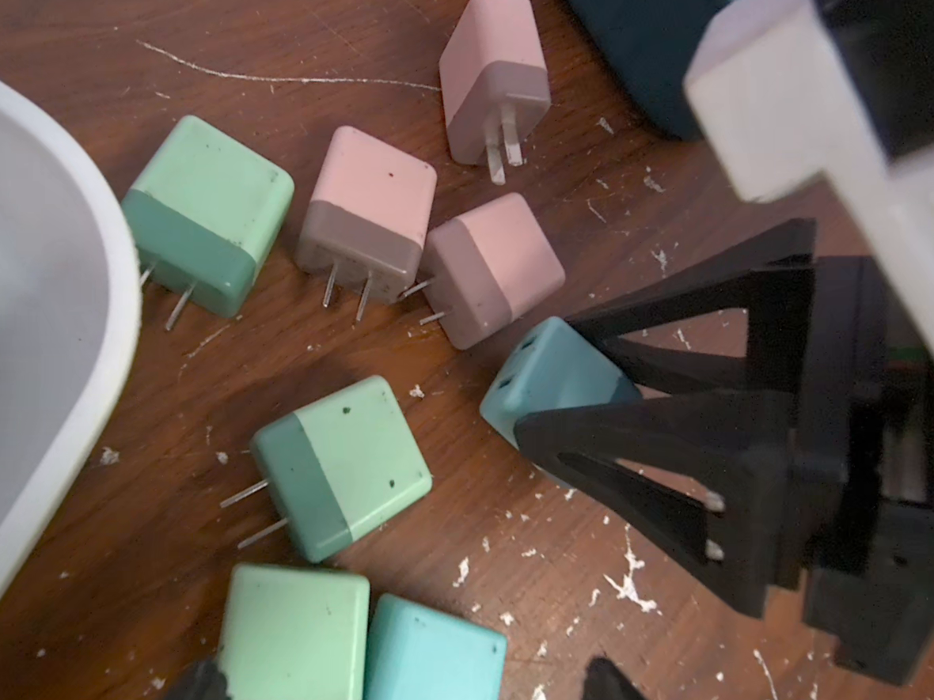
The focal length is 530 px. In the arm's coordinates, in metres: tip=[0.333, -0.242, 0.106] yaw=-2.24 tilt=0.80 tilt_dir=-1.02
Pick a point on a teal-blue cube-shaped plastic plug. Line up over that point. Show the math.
Teal-blue cube-shaped plastic plug: pixel (434, 658)
Going straight down, the gripper lands at: (324, 614)
Error right in the picture ≈ 0.033 m
Error up in the picture ≈ -0.013 m
Picture right, in the arm's axes = (cos(yaw), sin(yaw)) = (cos(-2.24), sin(-2.24)) = (-0.620, -0.784)
Picture up, in the arm's axes = (-sin(yaw), cos(yaw)) = (0.784, -0.620)
Move = error right × picture right + error up × picture up = 0.033 × (-0.620, -0.784) + (-0.013) × (0.784, -0.620) = (-0.031, -0.018) m
New position = tip + move = (0.333, -0.242) + (-0.031, -0.018) = (0.302, -0.260) m
Length of the move = √((-0.031)² + (-0.018)²) = 0.036 m
Lined up to begin with (within 0.02 m)? 0.036 ≥ 0.02, so no
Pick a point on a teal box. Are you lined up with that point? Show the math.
Teal box: pixel (340, 460)
Going straight down, the gripper lands at: (324, 614)
Error right in the picture ≈ 0.003 m
Error up in the picture ≈ 0.039 m
Picture right, in the arm's axes = (cos(yaw), sin(yaw)) = (cos(-2.24), sin(-2.24)) = (-0.620, -0.784)
Picture up, in the arm's axes = (-sin(yaw), cos(yaw)) = (0.784, -0.620)
Move = error right × picture right + error up × picture up = 0.003 × (-0.620, -0.784) + 0.039 × (0.784, -0.620) = (0.029, -0.027) m
New position = tip + move = (0.333, -0.242) + (0.029, -0.027) = (0.362, -0.269) m
Length of the move = √(0.029² + (-0.027)²) = 0.040 m
Lined up (within 0.02 m)? 0.040 ≥ 0.02, so no
